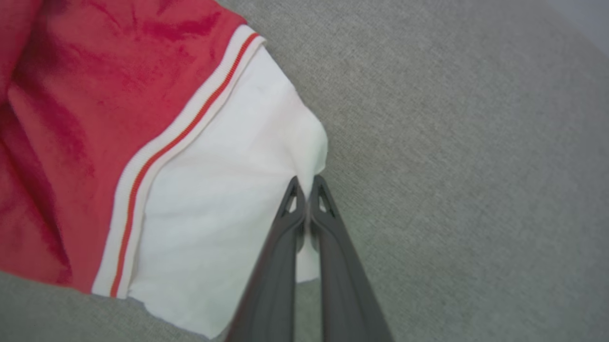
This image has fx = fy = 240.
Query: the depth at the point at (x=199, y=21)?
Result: Approximately 0.132 meters.
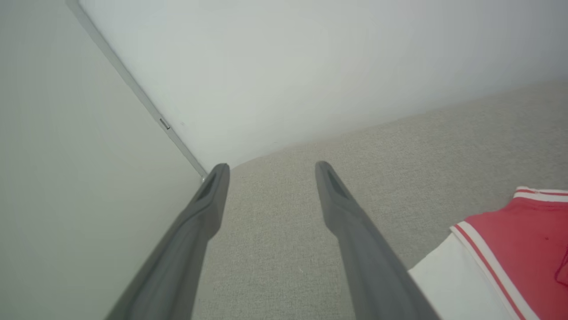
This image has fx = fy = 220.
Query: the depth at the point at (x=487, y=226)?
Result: Approximately 0.203 meters.
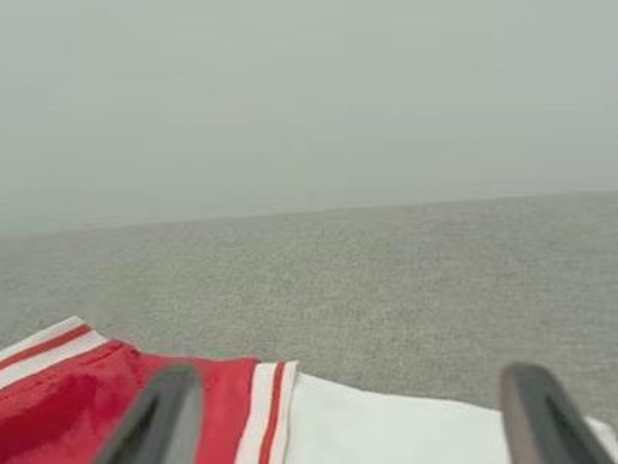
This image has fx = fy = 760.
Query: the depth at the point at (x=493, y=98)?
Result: Approximately 0.596 meters.
